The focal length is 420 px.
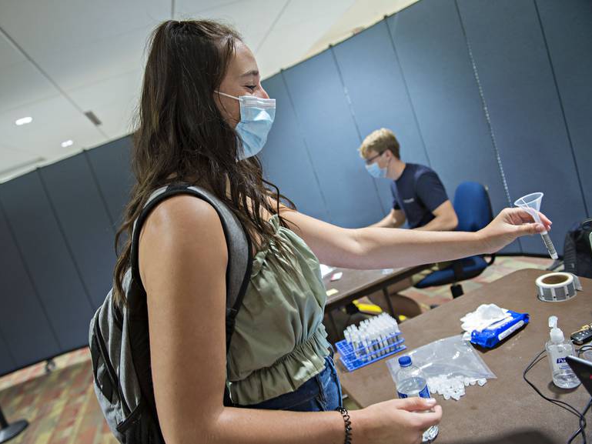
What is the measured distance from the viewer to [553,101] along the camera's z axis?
3.14 meters

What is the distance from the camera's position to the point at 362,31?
4261mm

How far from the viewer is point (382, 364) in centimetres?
132

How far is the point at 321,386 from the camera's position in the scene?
830mm

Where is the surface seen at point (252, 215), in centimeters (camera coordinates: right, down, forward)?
(-8, -1, 80)

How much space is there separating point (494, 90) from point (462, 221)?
1315 millimetres

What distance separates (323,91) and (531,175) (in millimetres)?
2341

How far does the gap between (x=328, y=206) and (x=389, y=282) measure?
2890 millimetres

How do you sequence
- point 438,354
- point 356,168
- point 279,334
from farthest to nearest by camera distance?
point 356,168 > point 438,354 > point 279,334

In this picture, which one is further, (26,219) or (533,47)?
(26,219)

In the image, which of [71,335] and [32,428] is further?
[71,335]

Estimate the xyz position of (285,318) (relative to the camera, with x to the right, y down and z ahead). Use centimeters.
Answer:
(-2, 17, 74)

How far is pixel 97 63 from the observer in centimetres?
346

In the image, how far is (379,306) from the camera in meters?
3.37

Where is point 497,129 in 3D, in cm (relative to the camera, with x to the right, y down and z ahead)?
(171, -78, 359)

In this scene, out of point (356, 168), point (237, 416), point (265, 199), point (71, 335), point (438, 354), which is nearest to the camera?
point (237, 416)

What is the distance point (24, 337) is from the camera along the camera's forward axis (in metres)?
5.64

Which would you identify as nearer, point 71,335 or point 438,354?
point 438,354

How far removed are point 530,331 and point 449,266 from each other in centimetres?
164

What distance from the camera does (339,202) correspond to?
5.05 meters

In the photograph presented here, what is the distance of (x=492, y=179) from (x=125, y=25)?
3.22 m

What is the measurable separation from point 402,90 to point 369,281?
256 cm

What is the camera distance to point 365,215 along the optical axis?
4859 millimetres
